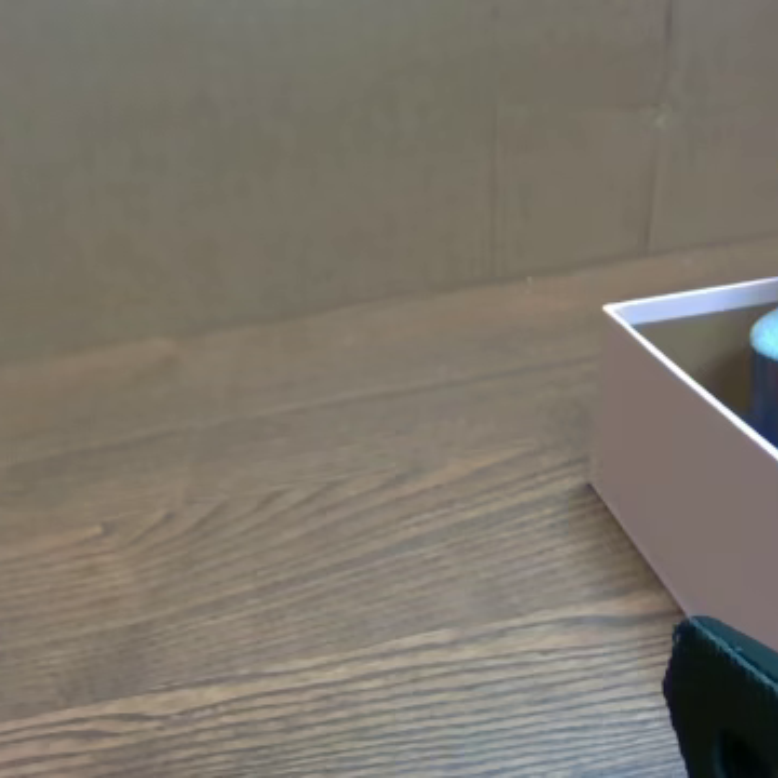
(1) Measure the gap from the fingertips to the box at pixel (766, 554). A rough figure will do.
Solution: 203mm
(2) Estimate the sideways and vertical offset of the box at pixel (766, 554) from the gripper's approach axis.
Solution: right by 147mm; down by 79mm
